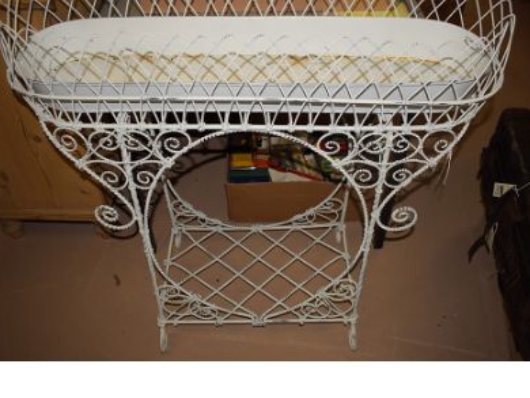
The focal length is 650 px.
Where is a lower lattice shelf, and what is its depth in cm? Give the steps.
Position in the image: (257, 268)
Endpoints: (163, 269), (351, 266)
Size in the image = √((351 - 163)² + (269 - 266)²) = 188 px
True size ≈ 41.6 cm
Distance = focal length × true size / size in the image = 650 × 41.6 / 188 = 143.8 cm
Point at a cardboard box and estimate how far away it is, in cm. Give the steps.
Position in the image: (279, 200)
Endpoints: (227, 201), (355, 199)
Size in the image = √((355 - 227)² + (201 - 199)²) = 128 px
True size ≈ 29.1 cm
Distance = focal length × true size / size in the image = 650 × 29.1 / 128 = 147.8 cm
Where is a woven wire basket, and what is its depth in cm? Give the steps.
Position in the image: (254, 42)
Endpoints: (2, 42), (507, 46)
Size in the image = √((507 - 2)² + (46 - 42)²) = 505 px
True size ≈ 86.3 cm
Distance = focal length × true size / size in the image = 650 × 86.3 / 505 = 111.1 cm
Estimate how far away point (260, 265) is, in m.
1.47
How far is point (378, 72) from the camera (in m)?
1.08
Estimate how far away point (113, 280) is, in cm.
144.0
